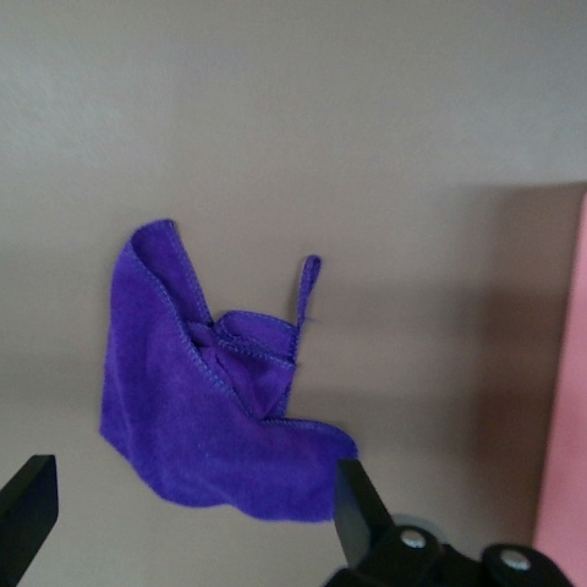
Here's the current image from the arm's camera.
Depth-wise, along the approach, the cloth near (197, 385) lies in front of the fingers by 13.0 centimeters.
